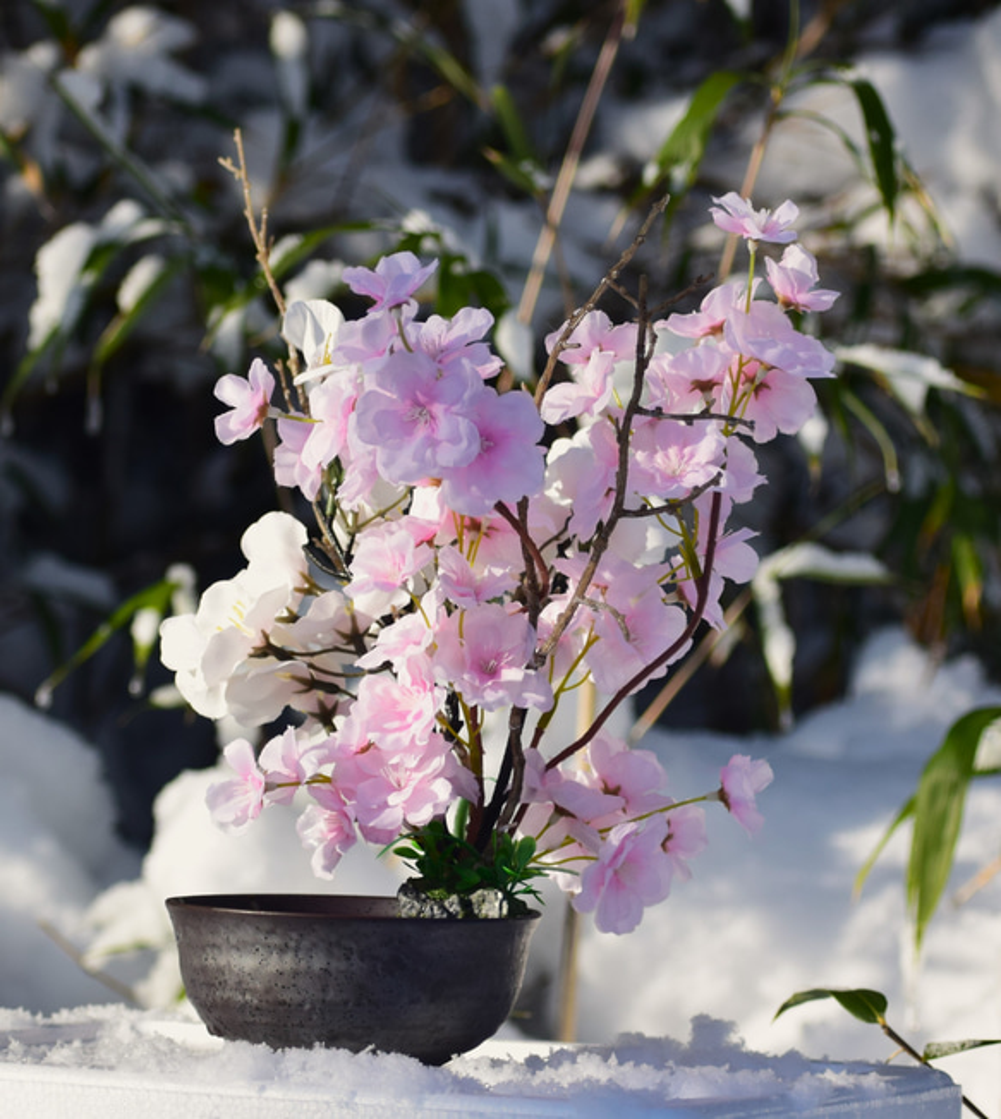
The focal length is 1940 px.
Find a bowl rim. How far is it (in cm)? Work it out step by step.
Position in the image: (313, 908)
Edge pixels: (165, 901), (539, 915)
Size in pixels = sqrt((539 - 165)^2 + (915 - 901)^2) = 374 px
Actual size ≈ 15.9 cm
Distance from the camera = focal length * actual size / size in pixels = 1940 * 15.9 / 374 = 82.5 cm
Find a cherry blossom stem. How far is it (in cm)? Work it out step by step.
Position in the image: (667, 653)
Edge pixels: (553, 766), (721, 502)
Size in pixels = sqrt((721 - 553)^2 + (766 - 502)^2) = 313 px
Actual size ≈ 11.8 cm
Distance from the camera = focal length * actual size / size in pixels = 1940 * 11.8 / 313 = 73.1 cm
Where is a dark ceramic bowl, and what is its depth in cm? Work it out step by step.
Position in the image: (345, 973)
Edge pixels: (181, 956), (517, 987)
Size in pixels = sqrt((517 - 181)^2 + (987 - 956)^2) = 337 px
Actual size ≈ 12.5 cm
Distance from the camera = focal length * actual size / size in pixels = 1940 * 12.5 / 337 = 72.0 cm
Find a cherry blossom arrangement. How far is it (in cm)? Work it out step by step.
Position in the image: (497, 575)
Edge pixels: (316, 874), (734, 194)
Size in pixels = sqrt((734 - 316)^2 + (874 - 194)^2) = 798 px
Actual size ≈ 30.5 cm
Distance from the camera = focal length * actual size / size in pixels = 1940 * 30.5 / 798 = 74.1 cm
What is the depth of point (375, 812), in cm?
71.8
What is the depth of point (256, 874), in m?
1.243
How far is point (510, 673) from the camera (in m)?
0.698
